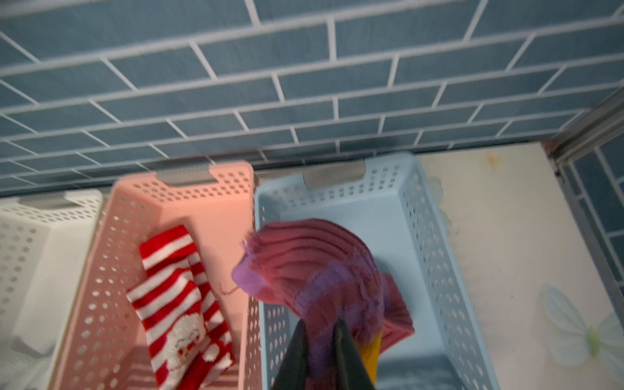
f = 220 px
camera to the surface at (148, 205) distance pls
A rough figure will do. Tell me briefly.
360 mm.

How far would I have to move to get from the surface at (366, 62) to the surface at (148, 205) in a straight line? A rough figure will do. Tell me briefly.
Around 381 mm.

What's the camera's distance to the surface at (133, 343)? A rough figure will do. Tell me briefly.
About 318 mm.

